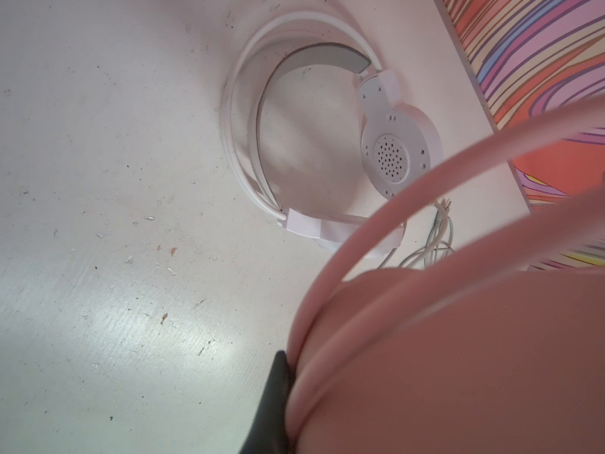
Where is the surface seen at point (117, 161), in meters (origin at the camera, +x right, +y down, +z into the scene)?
(-0.149, -0.049, 0.198)

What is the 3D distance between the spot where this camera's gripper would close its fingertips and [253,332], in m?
0.22

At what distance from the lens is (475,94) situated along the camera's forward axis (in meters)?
0.42

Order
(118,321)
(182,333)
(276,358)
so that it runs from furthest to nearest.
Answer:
(182,333) → (118,321) → (276,358)

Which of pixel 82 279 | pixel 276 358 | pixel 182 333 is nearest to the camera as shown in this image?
pixel 276 358

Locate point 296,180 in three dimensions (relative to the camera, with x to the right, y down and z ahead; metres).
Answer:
(-0.007, -0.049, 0.285)

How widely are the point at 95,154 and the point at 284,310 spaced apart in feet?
0.79

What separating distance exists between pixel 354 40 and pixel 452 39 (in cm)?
18.4

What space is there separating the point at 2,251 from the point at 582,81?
2.237ft

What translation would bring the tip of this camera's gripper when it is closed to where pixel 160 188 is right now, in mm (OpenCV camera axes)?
(-121, -81, 123)

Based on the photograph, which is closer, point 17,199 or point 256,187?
point 17,199

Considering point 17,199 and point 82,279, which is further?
point 82,279

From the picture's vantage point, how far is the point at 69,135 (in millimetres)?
179

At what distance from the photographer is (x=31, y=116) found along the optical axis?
6.59 inches

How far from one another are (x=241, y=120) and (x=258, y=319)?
0.21 meters

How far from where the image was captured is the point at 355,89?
0.985 feet

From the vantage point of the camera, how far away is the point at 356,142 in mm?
317

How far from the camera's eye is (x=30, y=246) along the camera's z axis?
0.18 metres

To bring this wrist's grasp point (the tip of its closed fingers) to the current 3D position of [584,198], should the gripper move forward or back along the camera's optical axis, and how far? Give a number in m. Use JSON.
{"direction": "back", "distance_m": 0.045}

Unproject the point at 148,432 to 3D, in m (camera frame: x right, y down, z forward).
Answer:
(-0.162, 0.200, 0.261)

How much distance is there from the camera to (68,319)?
204mm

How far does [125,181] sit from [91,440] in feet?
0.76

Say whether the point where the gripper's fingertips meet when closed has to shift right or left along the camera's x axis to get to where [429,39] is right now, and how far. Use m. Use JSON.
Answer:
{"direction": "right", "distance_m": 0.175}

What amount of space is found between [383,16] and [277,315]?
1.168 ft

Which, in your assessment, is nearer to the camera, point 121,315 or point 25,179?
point 25,179

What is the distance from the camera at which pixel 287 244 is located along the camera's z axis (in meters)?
0.30

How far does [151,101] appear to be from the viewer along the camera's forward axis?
0.20m
